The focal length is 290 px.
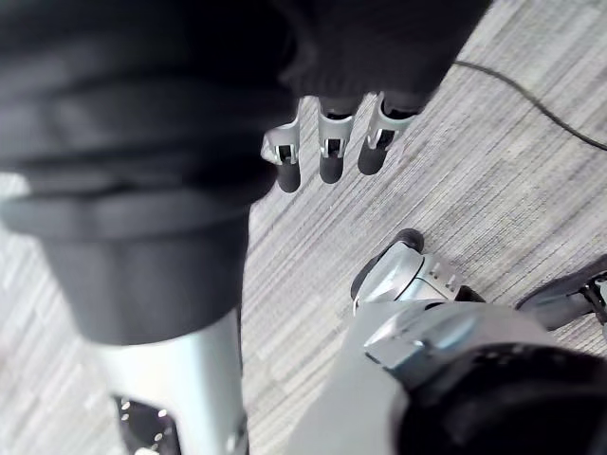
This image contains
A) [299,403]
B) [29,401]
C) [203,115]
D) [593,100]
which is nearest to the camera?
[203,115]

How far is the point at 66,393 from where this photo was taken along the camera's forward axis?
3.368 feet

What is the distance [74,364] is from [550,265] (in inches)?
53.80

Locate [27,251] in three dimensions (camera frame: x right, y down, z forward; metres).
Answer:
(-1.054, 0.062, 1.132)

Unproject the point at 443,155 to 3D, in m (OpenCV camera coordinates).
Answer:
(0.278, -0.152, 0.548)

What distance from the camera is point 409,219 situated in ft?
1.876

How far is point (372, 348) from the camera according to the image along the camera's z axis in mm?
184

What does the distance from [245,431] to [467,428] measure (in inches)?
2.94

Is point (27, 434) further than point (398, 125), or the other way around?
point (27, 434)

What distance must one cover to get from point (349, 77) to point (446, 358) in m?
0.123

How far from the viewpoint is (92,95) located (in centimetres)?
3.7

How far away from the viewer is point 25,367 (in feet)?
3.784

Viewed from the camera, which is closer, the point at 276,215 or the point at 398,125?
the point at 398,125

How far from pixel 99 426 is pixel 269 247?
0.876m

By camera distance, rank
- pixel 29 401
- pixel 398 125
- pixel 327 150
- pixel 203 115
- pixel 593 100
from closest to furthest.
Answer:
pixel 203 115, pixel 398 125, pixel 327 150, pixel 593 100, pixel 29 401

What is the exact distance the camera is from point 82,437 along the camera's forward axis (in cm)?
98.9

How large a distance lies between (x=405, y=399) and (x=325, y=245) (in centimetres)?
52.0

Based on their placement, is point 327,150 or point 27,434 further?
point 27,434

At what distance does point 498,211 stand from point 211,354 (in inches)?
23.45

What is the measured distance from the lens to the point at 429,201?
0.558 m

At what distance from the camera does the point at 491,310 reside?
221 millimetres

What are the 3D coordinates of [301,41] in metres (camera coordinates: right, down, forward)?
(0.001, -0.036, 0.054)

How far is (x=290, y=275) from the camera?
0.673 metres
